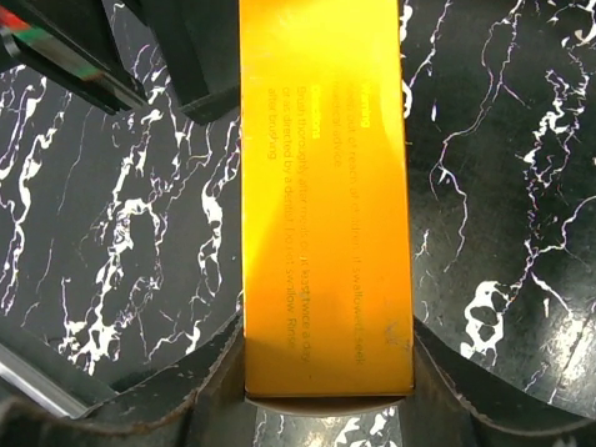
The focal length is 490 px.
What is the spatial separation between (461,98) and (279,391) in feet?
0.84

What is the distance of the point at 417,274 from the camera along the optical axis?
310mm

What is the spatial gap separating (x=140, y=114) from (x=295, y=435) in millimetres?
293

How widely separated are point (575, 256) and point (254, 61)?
9.10 inches

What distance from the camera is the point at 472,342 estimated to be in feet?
0.94

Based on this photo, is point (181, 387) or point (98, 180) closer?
point (181, 387)

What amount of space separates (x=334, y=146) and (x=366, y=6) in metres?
0.04

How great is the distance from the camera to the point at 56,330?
0.45 m

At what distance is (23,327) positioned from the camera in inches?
18.67

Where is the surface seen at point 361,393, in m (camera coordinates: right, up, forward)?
(0.015, -0.041, 0.114)

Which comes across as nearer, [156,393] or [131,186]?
[156,393]

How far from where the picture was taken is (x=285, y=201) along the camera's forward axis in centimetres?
12.0

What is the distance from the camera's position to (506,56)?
0.991ft

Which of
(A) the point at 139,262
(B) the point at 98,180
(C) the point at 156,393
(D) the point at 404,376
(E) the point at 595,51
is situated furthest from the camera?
(B) the point at 98,180

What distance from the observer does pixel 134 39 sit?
0.45 meters

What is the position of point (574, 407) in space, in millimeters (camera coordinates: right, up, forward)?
(46, -31, 76)

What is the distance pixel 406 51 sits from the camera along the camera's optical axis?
0.33m

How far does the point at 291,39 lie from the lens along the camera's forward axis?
12.5cm

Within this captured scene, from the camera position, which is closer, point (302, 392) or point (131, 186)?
point (302, 392)

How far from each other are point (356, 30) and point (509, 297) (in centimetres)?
21.5

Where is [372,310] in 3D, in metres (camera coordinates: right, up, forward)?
(0.018, -0.021, 0.116)

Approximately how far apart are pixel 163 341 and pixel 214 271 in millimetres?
262

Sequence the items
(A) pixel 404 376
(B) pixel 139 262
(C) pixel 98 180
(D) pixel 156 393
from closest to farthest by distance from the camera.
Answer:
(D) pixel 156 393, (A) pixel 404 376, (B) pixel 139 262, (C) pixel 98 180
